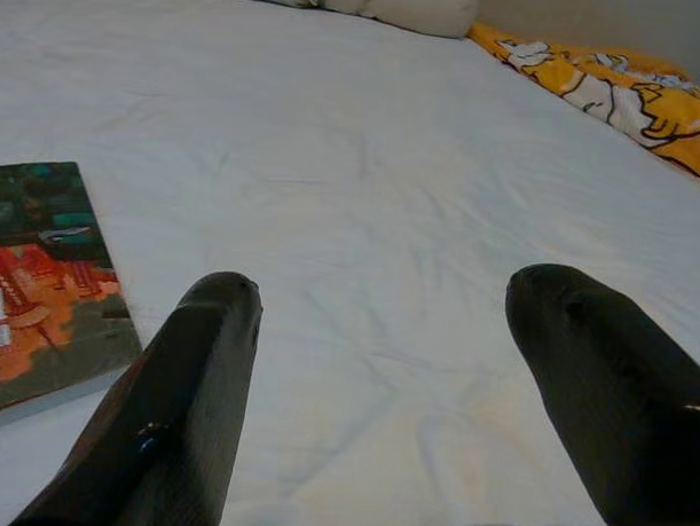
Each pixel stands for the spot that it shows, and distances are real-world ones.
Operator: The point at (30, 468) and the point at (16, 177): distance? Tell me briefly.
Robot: Estimated: 22.5 centimeters.
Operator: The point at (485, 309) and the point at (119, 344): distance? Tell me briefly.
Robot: Estimated: 23.6 centimeters.
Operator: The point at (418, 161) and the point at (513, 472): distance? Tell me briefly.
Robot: Estimated: 35.0 centimeters.
